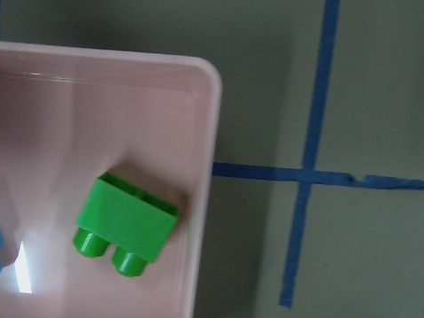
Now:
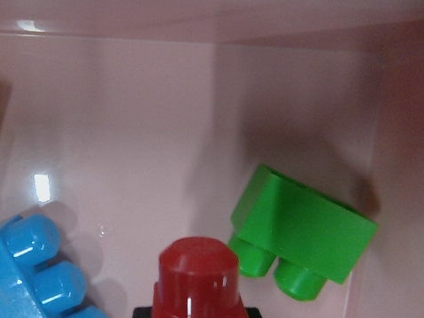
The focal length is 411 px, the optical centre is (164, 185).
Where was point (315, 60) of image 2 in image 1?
[140, 95]
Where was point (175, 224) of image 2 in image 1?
[46, 219]
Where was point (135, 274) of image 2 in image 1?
[17, 259]
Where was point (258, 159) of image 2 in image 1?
[104, 169]
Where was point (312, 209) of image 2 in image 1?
[126, 205]
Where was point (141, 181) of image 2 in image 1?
[18, 185]
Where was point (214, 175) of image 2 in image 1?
[73, 181]
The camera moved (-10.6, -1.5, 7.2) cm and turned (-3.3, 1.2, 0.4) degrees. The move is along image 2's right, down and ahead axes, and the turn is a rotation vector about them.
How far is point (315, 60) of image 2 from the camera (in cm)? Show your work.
Match in image 1: (140, 95)
Lens distortion: small
With the camera's turn undone = (140, 95) rotated by (3.3, -1.2, -0.4) degrees = (130, 70)
Parallax in x = 130 − 315 = -185 px
Pixels from centre = 130 − 164 = -34 px
Depth = (focal length × move right − pixels from centre × move ahead) / parallax = (411 × (-10.6) − (-34) × 7.2) / (-185) = (-4356.6 − (-244.8)) / (-185) = -4111.8 / (-185) = 22.2 cm
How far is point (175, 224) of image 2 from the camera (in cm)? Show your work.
Match in image 1: (46, 219)
Lens distortion: small
With the camera's turn undone = (46, 219) rotated by (3.3, -1.2, -0.4) degrees = (37, 196)
Parallax in x = 37 − 175 = -138 px
Pixels from centre = 37 − 164 = -127 px
Depth = (focal length × move right − pixels from centre × move ahead) / parallax = (411 × (-10.6) − (-127) × 7.2) / (-138) = (-4356.6 − (-914.4)) / (-138) = -3442.2 / (-138) = 24.9 cm
